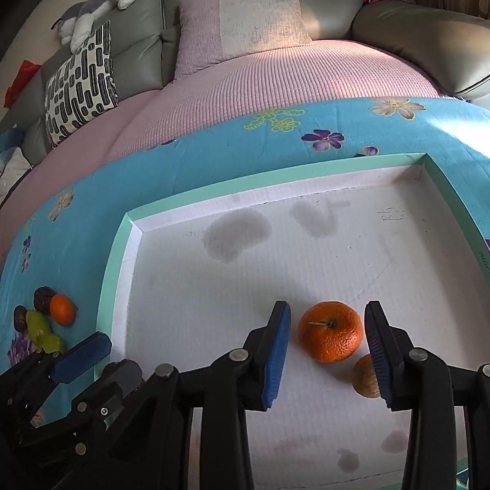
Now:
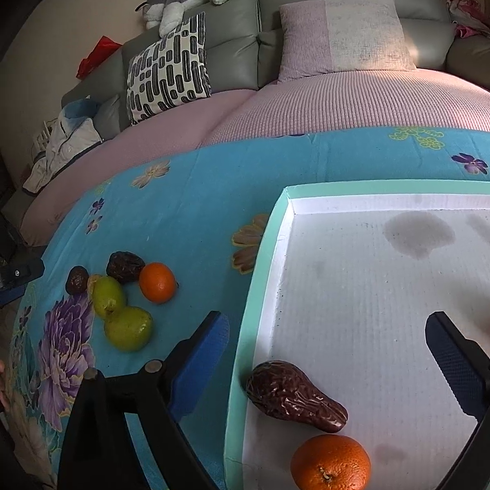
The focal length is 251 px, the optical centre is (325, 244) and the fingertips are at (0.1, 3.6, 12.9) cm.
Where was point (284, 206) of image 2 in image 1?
[128, 229]
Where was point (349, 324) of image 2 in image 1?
[168, 330]
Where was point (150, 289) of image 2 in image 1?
[57, 317]
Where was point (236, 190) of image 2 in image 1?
[112, 212]
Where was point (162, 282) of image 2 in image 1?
[63, 310]
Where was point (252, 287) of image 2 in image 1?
[100, 308]
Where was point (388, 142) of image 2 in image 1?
[240, 134]
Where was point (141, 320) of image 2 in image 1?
[55, 343]
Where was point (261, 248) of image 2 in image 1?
[106, 273]
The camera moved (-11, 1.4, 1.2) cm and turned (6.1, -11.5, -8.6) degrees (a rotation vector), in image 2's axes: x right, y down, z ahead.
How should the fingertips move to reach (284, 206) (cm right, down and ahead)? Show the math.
In image 1: (128, 229)
Lens distortion: too large to triangulate
Depth by eye ≈ 20.4 cm
Right of the camera = (x - centre x) · depth / focal length = (284 - 325) · 20.4 / 251 = -3.3 cm
Down from the camera = (y - centre y) · depth / focal length = (206 - 244) · 20.4 / 251 = -3.1 cm
From the fingertips = (right, down, depth) - fingertips = (-3.3, -3.1, 20.4) - (0.1, 3.6, 12.9) = (-3.4, -6.7, 7.5) cm
Between the fingers? no
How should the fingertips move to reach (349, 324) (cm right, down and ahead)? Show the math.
In image 1: (168, 330)
Lens distortion: too large to triangulate
Depth by eye ≈ 15.4 cm
Right of the camera ≈ 1.6 cm
Down from the camera ≈ 5.1 cm
From the fingertips = (right, down, depth) - fingertips = (1.6, 5.1, 15.4) - (0.1, 3.6, 12.9) = (1.5, 1.5, 2.5) cm
Between the fingers? no
